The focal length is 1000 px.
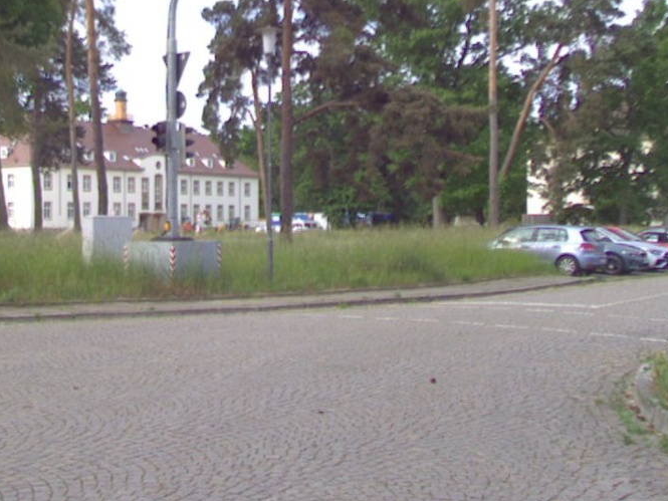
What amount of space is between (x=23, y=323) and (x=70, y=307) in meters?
1.70

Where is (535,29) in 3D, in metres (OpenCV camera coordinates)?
(14.92, -16.20, 77.56)

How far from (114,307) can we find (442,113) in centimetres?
1680

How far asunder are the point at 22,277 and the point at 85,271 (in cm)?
139

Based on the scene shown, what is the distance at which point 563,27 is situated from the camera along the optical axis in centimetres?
7760

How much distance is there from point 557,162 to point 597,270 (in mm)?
50623

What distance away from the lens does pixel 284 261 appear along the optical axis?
22.8 m

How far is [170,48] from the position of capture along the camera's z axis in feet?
66.1

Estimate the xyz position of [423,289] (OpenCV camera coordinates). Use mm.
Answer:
(1977, 841, 23425)

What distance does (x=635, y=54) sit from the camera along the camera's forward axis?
76.4 metres

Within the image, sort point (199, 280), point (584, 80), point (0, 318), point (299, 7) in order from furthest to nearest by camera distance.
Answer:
point (584, 80) → point (299, 7) → point (199, 280) → point (0, 318)

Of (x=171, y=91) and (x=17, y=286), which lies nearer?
(x=17, y=286)

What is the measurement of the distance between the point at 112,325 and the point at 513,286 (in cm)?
1276

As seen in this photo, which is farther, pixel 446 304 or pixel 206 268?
pixel 446 304

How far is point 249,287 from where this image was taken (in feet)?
66.9

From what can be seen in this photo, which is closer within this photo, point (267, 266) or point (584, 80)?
point (267, 266)

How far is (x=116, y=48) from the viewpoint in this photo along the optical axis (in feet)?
187

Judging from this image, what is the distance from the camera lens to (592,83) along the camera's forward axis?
77.3 m

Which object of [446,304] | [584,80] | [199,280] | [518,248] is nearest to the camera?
[199,280]

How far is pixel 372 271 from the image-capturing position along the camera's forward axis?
23.1m

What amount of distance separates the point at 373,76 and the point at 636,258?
31.8 ft

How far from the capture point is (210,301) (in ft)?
63.6

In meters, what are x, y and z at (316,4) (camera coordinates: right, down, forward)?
(-0.59, -8.17, 34.09)
